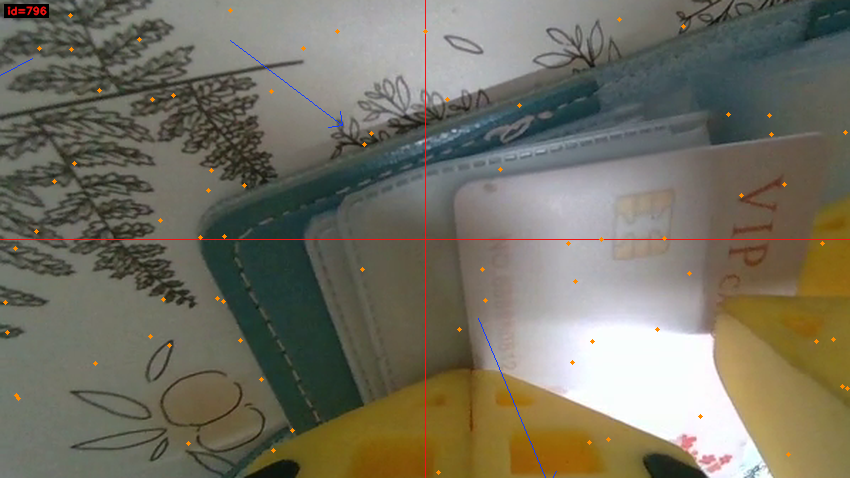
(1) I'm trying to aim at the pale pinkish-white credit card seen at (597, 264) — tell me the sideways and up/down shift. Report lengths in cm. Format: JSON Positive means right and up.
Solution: {"right_cm": 1.9, "up_cm": 2.6}
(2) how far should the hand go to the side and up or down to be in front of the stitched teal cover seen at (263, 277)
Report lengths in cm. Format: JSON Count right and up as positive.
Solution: {"right_cm": -2.8, "up_cm": 3.0}
